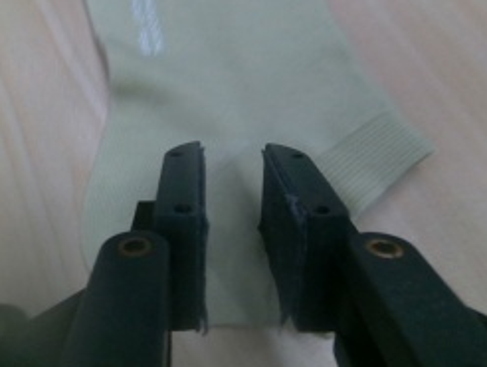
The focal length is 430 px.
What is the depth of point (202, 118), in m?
0.117
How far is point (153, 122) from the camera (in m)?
0.117
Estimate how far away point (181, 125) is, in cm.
11.6
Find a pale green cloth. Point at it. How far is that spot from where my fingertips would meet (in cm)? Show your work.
Where the fingertips would meet: at (229, 179), depth ≈ 11.2 cm
Pale green cloth: at (234, 72), depth ≈ 13.9 cm
Forward = object depth − fingertip depth = 13.9 − 11.2 = 2.7 cm
Right of the fingertips ≈ 0.4 cm
Down from the fingertips ≈ -3.3 cm
Distance = √(forward² + right² + down²) = √(2.7² + 0.4² + (-3.3)²) = 4.3 cm
